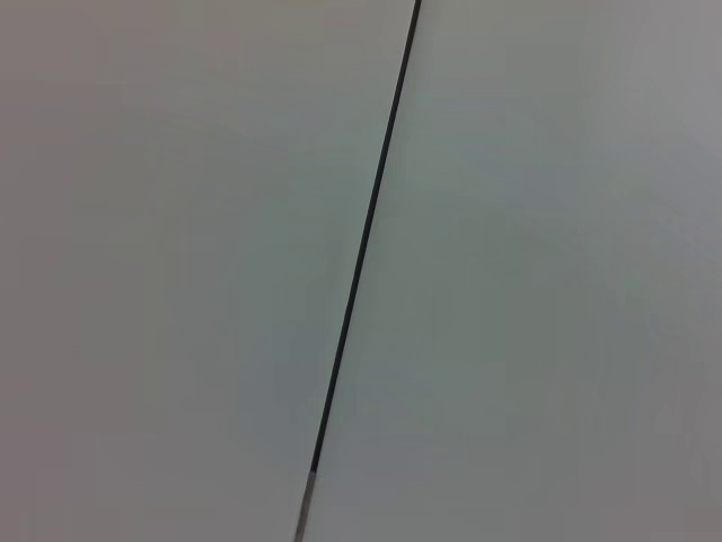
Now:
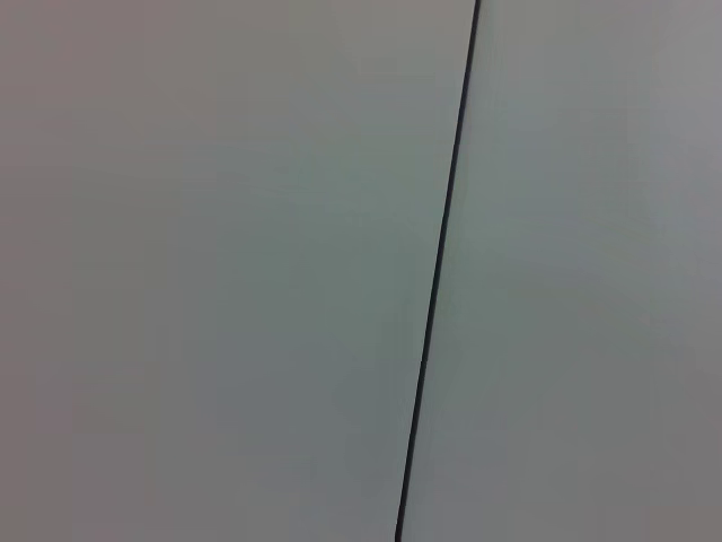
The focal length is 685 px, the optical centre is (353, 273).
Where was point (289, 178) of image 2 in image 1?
[222, 87]
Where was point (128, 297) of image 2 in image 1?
[39, 198]
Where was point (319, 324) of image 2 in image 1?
[245, 242]
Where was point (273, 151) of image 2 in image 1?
[207, 56]
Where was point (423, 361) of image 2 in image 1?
[352, 287]
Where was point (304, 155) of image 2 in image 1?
[239, 63]
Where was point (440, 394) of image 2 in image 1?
[367, 321]
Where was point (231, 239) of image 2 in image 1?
[156, 146]
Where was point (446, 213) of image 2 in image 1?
[386, 137]
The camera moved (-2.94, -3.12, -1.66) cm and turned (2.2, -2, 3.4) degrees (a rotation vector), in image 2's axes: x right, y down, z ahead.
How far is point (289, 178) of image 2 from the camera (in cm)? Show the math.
Same point in image 1: (222, 87)
Lens distortion: small
Without the rotation = (222, 87) rotated by (-2.2, 2, -3.4) degrees = (238, 123)
Shift in y = 123 - 178 = -55 px
Pixels from centre = 123 - 273 = -150 px
Depth = (focal length · move down - pixels from centre · move ahead) / shift = (685 · (-3.12) - (-150) · (-1.66)) / (-55) = (-2137.2 - 249) / (-55) = -2386.2 / (-55) = 43.4 cm
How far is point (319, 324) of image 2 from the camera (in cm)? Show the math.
Same point in image 1: (245, 242)
Lens distortion: small
Without the rotation = (245, 242) rotated by (-2.2, 2, -3.4) degrees = (269, 274)
Shift in x = 269 - 319 = -50 px
Pixels from centre = 269 - 353 = -84 px
Depth = (focal length · move right - pixels from centre · move ahead) / shift = (685 · (-2.94) - (-84) · (-1.66)) / (-50) = (-2013.9 - 139.44) / (-50) = -2153.34 / (-50) = 43.1 cm
